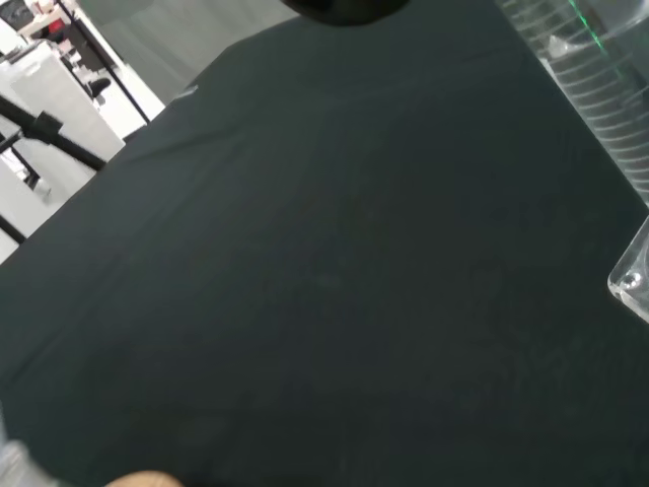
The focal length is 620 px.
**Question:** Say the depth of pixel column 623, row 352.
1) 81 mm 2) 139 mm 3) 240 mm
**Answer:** 3)

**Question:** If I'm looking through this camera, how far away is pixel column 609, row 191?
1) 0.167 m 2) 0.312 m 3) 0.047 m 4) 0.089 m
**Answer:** 2)

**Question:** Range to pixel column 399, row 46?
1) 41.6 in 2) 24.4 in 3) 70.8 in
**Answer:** 2)

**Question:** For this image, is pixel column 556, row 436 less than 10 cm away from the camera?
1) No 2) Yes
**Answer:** 1)

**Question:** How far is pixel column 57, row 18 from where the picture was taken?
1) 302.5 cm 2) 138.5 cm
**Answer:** 1)

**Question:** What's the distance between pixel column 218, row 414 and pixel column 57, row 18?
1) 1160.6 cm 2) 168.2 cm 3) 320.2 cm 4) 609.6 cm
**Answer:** 3)

